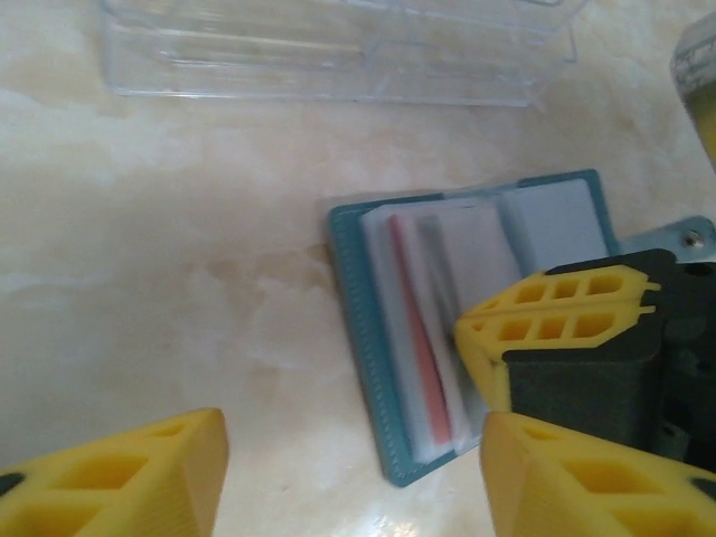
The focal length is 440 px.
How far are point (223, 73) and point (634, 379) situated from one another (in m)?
0.157

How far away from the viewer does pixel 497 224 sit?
7.47 inches

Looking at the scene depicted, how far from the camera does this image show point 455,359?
0.169 m

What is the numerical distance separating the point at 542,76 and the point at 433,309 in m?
0.162

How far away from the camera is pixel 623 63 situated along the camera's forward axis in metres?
0.284

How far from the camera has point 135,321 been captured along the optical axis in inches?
5.16

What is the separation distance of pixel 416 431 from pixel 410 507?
0.031 m

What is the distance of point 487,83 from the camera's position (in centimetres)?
22.0

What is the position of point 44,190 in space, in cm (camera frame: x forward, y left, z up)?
(12.6, 8.8, 2.4)

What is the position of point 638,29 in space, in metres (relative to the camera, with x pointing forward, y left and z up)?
(0.300, -0.199, 0.167)

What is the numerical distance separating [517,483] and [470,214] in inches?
4.90

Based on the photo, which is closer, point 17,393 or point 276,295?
point 17,393

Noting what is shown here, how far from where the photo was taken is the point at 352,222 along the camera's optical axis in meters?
0.160

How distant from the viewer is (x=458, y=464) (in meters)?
0.174

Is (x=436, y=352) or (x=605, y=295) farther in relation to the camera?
(x=436, y=352)

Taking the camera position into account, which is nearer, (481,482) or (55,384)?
(55,384)

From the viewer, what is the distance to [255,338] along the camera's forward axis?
0.147m

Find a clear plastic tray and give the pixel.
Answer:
[337, 50]
